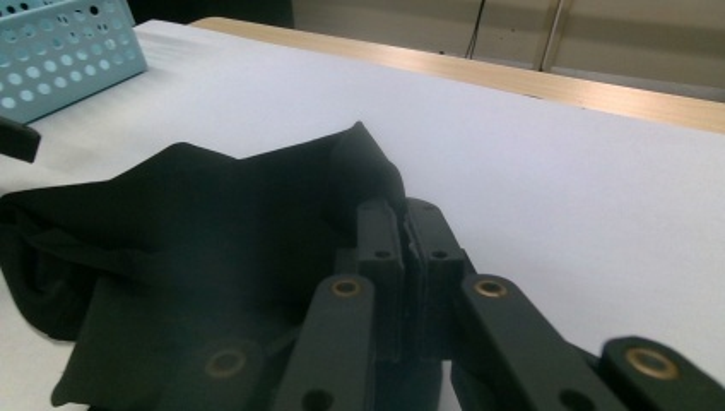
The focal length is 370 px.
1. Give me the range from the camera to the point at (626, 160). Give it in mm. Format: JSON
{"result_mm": 261}
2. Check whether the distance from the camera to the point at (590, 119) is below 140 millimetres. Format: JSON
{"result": false}
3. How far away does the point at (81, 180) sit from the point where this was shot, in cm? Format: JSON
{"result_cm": 27.4}
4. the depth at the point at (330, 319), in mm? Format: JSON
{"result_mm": 62}
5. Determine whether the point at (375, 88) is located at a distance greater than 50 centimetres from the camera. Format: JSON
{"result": false}
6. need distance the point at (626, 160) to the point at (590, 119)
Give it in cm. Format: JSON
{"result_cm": 5.6}
